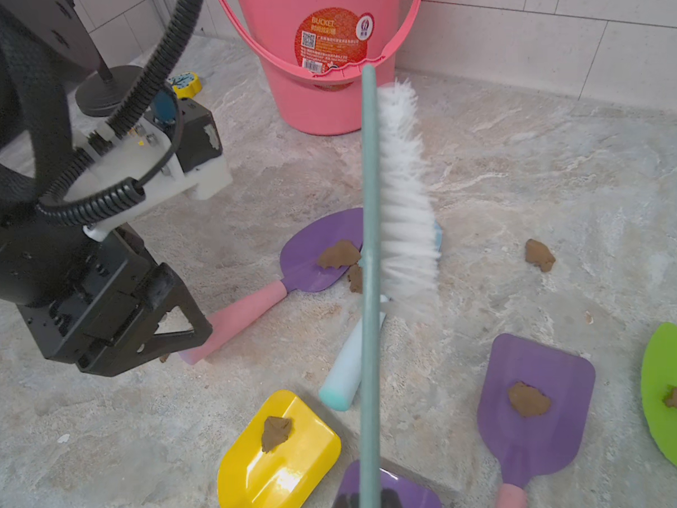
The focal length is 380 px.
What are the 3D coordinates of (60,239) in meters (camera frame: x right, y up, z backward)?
(-0.146, 0.006, -0.211)

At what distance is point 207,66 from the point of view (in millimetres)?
682

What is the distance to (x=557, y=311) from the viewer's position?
1.029 ft

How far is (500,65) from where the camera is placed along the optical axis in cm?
53.8

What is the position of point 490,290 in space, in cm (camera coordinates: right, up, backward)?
(14.1, -3.3, -33.7)

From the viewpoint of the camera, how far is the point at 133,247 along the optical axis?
224 millimetres

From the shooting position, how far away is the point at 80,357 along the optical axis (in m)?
0.220

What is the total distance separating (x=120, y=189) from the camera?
0.178m

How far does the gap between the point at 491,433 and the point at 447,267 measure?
0.495 feet

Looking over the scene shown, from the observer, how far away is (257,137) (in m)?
0.534

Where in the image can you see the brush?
(405, 181)

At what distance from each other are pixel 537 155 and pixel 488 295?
0.202 metres

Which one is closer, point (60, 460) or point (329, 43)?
point (60, 460)

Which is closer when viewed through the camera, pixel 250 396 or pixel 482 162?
pixel 250 396

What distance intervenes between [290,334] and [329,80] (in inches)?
10.24

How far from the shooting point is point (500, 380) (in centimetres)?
26.5

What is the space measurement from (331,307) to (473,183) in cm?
21.2

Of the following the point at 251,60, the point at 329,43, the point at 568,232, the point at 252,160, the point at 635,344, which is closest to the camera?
the point at 635,344
